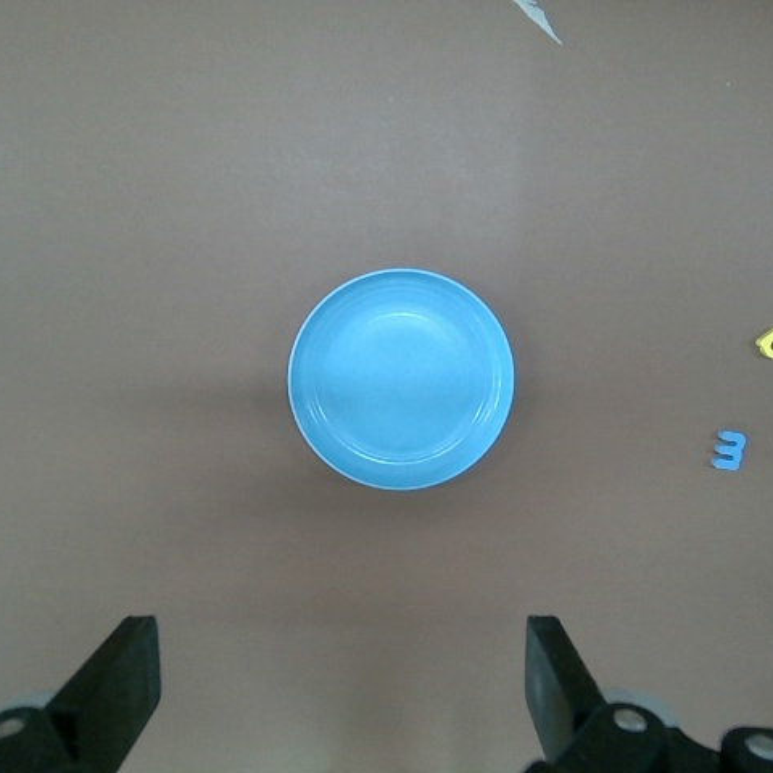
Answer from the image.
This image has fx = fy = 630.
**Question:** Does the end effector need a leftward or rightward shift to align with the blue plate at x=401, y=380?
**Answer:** From the hand's current position, the blue plate at x=401, y=380 is to the right.

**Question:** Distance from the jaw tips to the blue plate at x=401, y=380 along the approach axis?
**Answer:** Projected onto the approach axis, the distance from the fingertips to the blue plate at x=401, y=380 comes to 0.402 meters.

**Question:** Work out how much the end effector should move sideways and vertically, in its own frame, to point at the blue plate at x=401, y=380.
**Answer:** The in-plane displacement from the gripper axis to the blue plate at x=401, y=380 amounts to 0.026 meters to the right and 0.039 meters up.

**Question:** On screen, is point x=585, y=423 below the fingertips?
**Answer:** No.

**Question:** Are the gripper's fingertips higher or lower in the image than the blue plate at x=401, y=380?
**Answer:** In the image, the gripper's fingertips appear lower than the blue plate at x=401, y=380.

